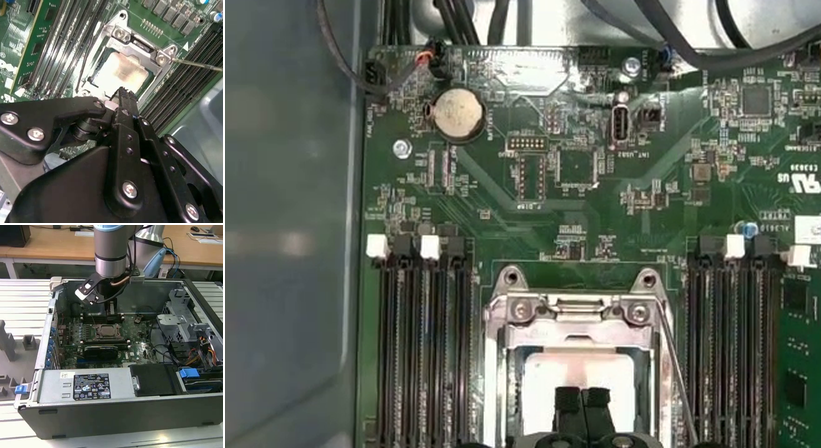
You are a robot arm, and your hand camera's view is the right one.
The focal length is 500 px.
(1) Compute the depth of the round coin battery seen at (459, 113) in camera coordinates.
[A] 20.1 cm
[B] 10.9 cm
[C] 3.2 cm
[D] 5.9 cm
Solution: A
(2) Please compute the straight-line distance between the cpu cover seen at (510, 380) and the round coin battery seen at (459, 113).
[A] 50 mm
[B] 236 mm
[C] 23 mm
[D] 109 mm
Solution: D
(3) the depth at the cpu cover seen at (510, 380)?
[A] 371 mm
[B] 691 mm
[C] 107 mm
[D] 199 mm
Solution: D
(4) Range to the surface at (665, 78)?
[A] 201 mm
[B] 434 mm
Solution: A
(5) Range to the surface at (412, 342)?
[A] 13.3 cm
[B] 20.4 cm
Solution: B
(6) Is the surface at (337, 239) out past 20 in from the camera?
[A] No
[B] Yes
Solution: A
